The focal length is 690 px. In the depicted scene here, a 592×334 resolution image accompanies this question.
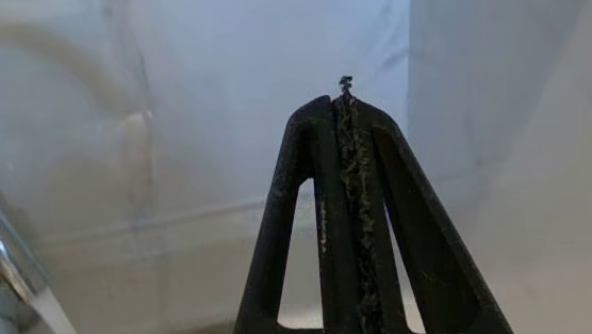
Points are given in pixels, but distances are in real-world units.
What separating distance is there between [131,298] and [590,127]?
0.528 meters

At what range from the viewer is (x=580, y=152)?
0.347m

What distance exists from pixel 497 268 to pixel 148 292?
0.382 metres

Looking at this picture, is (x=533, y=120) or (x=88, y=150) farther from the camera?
(x=88, y=150)

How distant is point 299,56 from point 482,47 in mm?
204

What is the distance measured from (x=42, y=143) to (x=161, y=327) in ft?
0.720

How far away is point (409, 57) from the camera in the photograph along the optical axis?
2.081 ft

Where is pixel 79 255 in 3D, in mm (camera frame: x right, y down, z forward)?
(-237, 96, 746)

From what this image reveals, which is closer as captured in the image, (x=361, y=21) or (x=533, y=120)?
(x=533, y=120)

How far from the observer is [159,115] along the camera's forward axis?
2.068ft

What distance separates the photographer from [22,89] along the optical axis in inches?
23.04

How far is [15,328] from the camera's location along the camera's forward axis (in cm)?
63.9

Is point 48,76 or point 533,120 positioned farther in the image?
point 48,76

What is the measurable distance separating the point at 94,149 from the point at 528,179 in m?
0.403

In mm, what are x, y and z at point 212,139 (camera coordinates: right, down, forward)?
(-82, -27, 663)

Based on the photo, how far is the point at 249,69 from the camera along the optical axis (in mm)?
615

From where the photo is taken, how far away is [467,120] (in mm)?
506

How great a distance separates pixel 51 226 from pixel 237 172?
204 millimetres

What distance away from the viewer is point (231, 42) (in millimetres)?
591

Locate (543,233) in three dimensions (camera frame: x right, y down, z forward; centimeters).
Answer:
(14.5, 3.9, 41.2)

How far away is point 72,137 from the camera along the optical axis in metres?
0.632
